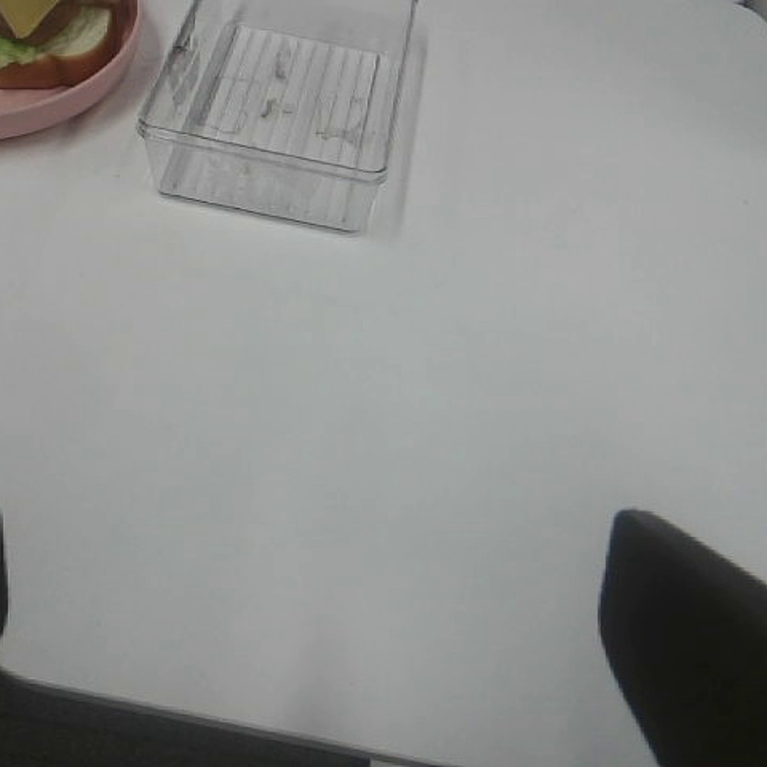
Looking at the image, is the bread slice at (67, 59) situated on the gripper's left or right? Left
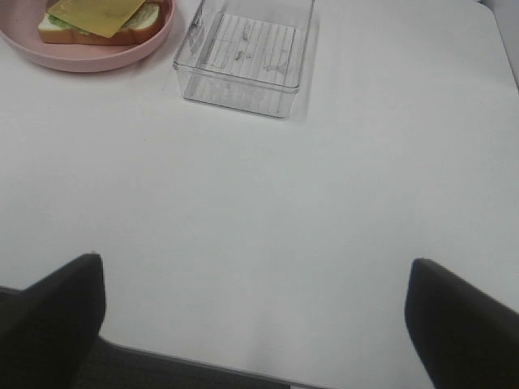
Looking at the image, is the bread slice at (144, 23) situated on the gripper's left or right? Left
